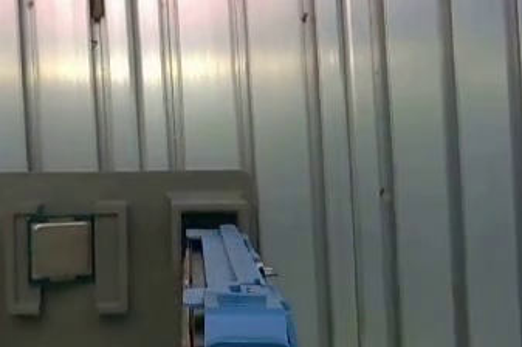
Which side edge of the image is the small square silver chip near <62, 250> close to, right or left? -> Left.
Is it true or false that the small square silver chip near <62, 250> lies on the side of the disk opposite the left? -> False.
To make 'the disk is ___ the camera than the small square silver chip near <62, 250>' true, which would you put in the blank, closer to or farther from? -> Closer to.
With equal real widths, which would appear narrower in the image: the disk or the small square silver chip near <62, 250>? -> The small square silver chip.
